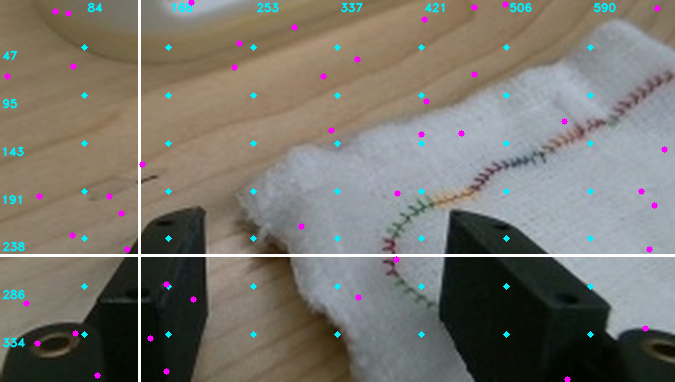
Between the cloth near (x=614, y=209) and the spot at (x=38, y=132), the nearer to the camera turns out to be the spot at (x=38, y=132).
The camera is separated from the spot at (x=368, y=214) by twelve centimetres.
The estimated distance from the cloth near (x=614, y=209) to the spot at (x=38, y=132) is fourteen centimetres.
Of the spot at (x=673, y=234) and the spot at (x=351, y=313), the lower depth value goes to the spot at (x=351, y=313).
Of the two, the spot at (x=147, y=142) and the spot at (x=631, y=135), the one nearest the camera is the spot at (x=147, y=142).
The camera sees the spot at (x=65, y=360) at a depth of six centimetres.
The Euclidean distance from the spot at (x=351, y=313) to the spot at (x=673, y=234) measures ten centimetres.
